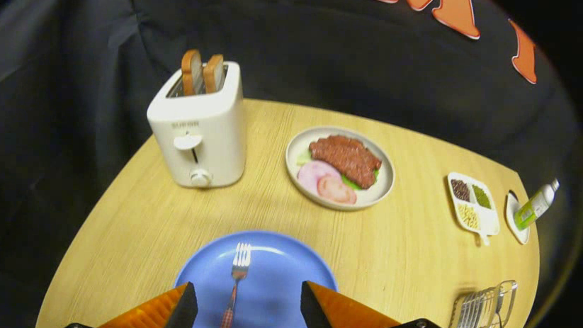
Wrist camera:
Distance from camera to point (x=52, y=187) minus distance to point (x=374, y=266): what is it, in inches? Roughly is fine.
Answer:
6
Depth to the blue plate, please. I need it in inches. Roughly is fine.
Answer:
8
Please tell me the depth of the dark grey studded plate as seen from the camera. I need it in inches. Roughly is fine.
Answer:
Dark grey studded plate not found.
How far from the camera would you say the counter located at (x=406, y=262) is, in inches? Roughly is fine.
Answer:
12
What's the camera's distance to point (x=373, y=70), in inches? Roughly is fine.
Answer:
23
